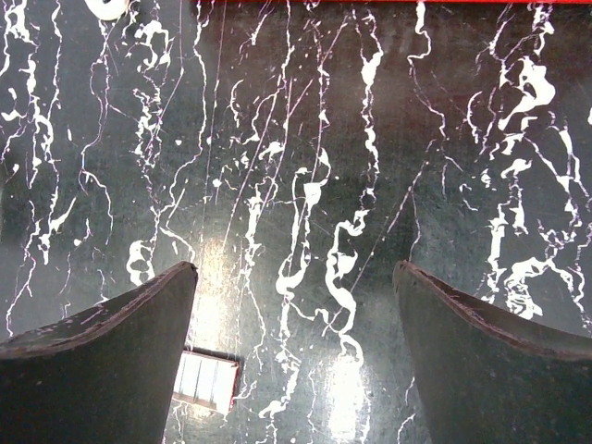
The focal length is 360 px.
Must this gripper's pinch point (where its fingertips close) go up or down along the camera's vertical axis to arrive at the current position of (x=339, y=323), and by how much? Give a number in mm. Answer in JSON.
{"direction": "down", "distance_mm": 58}

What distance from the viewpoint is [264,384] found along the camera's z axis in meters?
0.29

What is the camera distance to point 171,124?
1.008 ft

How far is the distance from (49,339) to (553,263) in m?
0.31

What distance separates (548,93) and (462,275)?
0.504 ft

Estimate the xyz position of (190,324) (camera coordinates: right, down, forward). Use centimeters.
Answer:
(-9.2, 8.2, 30.2)

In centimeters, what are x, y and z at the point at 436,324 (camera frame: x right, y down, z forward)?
(4.0, 2.9, 10.5)

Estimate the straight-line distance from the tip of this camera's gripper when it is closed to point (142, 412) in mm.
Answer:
73

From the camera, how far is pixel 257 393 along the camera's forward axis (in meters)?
0.29

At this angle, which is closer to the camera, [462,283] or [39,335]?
[39,335]

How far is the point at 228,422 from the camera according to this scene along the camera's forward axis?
0.972ft

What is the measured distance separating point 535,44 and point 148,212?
1.107ft

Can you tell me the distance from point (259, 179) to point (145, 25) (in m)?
0.17

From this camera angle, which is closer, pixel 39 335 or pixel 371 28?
pixel 39 335

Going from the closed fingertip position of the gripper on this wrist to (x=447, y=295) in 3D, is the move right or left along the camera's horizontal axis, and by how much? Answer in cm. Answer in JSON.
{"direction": "right", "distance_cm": 4.4}

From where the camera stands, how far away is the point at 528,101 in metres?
0.28

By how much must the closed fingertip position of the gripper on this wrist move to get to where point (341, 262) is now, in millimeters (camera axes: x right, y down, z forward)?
(35, 9, 139)

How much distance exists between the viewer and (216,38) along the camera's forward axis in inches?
11.99

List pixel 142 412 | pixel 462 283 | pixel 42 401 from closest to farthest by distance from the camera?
pixel 42 401, pixel 142 412, pixel 462 283

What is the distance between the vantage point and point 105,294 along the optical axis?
311 millimetres

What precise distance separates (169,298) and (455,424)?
9.1cm

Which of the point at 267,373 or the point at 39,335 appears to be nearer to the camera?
the point at 39,335

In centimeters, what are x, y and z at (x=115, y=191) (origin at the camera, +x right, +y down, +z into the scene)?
(-16.0, -2.9, 31.2)

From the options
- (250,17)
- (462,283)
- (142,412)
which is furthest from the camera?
(250,17)

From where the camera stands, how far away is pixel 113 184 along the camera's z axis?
31.2 centimetres

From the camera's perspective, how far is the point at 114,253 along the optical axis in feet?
1.02

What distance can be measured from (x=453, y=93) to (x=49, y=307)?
0.39 m
